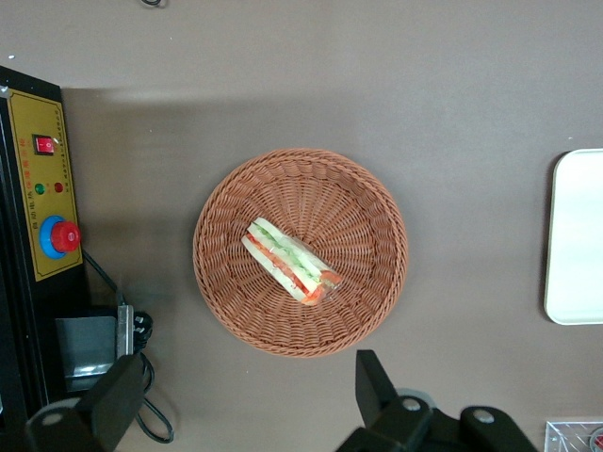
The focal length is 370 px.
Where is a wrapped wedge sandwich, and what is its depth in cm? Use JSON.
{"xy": [290, 262], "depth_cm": 45.7}
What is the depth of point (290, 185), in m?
0.522
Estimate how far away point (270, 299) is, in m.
0.551
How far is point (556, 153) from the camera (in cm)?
52.7
